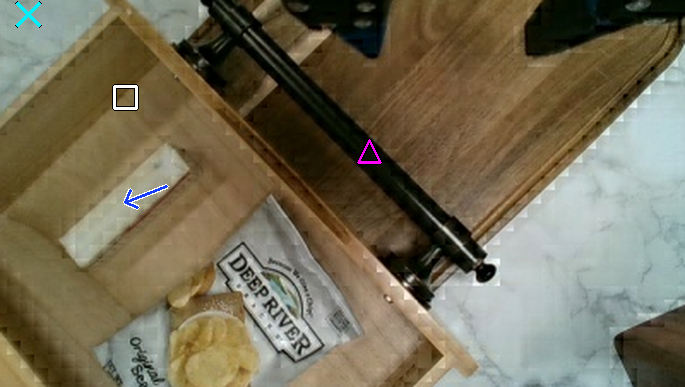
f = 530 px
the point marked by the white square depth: 18.2 inches
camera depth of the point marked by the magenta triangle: 15.0 inches
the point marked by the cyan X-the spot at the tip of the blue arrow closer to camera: the spot at the tip of the blue arrow
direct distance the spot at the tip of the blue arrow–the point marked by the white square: 4.0 inches
